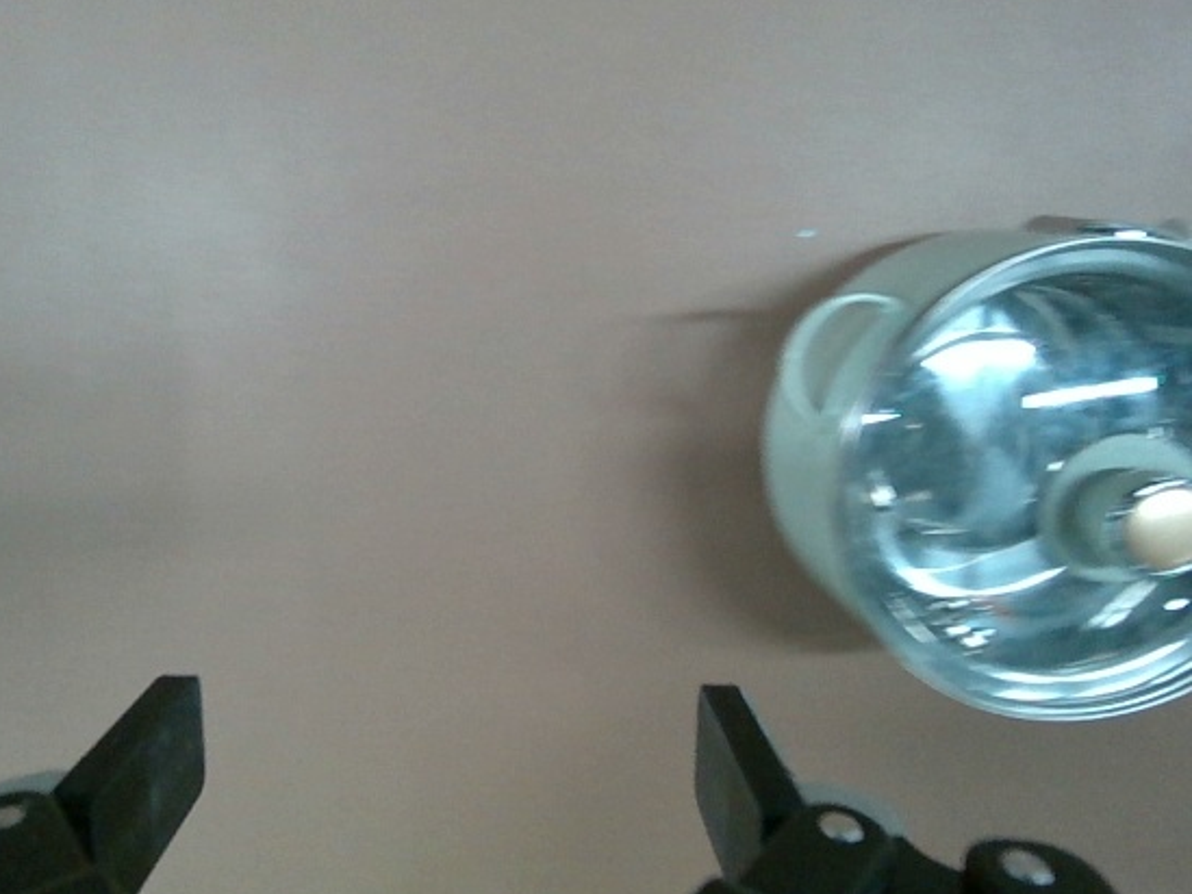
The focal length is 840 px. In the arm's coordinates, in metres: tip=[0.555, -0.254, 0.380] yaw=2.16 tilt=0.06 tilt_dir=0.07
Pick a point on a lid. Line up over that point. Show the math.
Lid: at (1015, 489)
Spot straight below the gripper: (507, 421)
Error right in the picture ≈ 0.293 m
Error up in the picture ≈ -0.035 m
Picture right, in the arm's axes = (cos(yaw), sin(yaw)) = (cos(2.16), sin(2.16)) = (-0.556, 0.831)
Picture up, in the arm's axes = (-sin(yaw), cos(yaw)) = (-0.831, -0.556)
Move = error right * picture right + error up * picture up = 0.293 * (-0.556, 0.831) + (-0.035) * (-0.831, -0.556) = (-0.134, 0.263) m
New position = tip + move = (0.555, -0.254) + (-0.134, 0.263) = (0.421, 0.009) m
Length of the move = sqrt((-0.134)^2 + 0.263^2) = 0.295 m
Lined up already (within 0.02 m)? 0.295 >= 0.02, so no
